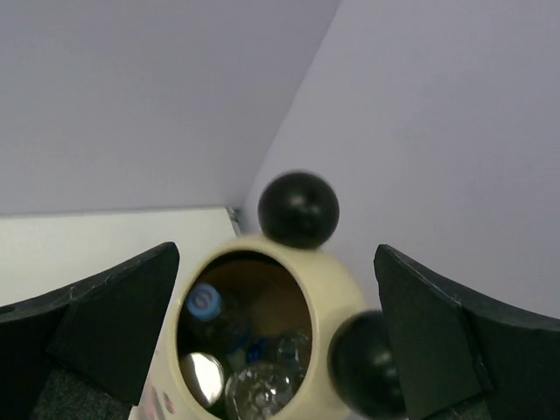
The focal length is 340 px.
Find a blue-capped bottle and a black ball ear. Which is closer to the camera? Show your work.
Blue-capped bottle: pixel (220, 324), depth ≈ 34.9 cm
Black ball ear: pixel (298, 205), depth ≈ 29.0 cm
Comparison: 29.0 < 34.9
Closer to the camera: black ball ear
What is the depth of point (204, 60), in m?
0.484
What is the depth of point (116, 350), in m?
0.098
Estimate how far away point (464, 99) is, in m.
0.369
